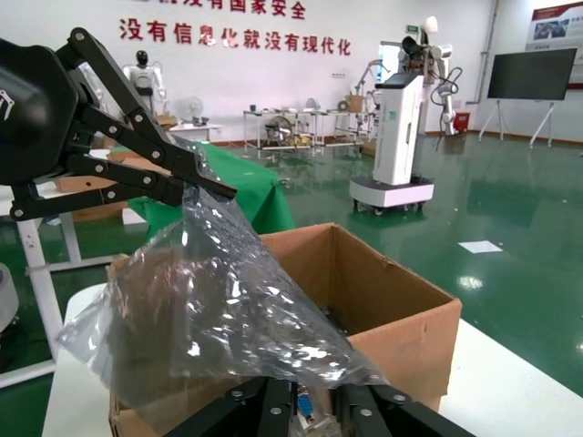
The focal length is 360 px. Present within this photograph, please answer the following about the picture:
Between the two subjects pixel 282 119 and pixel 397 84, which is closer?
pixel 397 84

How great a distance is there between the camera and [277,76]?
614.4 cm

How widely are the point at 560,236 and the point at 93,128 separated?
346.2 cm

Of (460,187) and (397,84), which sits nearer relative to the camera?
(397,84)

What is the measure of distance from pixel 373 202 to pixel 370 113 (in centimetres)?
337.3

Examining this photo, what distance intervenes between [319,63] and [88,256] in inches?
208.76

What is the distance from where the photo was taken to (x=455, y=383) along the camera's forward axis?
45.7 cm

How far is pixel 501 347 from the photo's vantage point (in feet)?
1.716

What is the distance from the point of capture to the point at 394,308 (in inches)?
17.01

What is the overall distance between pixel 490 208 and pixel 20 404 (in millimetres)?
3744

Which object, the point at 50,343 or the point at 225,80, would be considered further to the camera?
the point at 225,80

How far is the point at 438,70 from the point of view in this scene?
113.83 inches

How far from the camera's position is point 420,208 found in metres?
3.423

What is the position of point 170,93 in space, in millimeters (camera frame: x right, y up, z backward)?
(-1969, 2051, -5707)

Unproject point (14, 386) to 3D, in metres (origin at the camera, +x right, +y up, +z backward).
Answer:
(-1.039, -0.617, -1.314)

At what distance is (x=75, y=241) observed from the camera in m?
2.203

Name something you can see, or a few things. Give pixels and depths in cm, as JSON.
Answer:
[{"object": "box", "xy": [402, 309], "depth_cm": 42.0}]

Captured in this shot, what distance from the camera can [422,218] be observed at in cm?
314.8
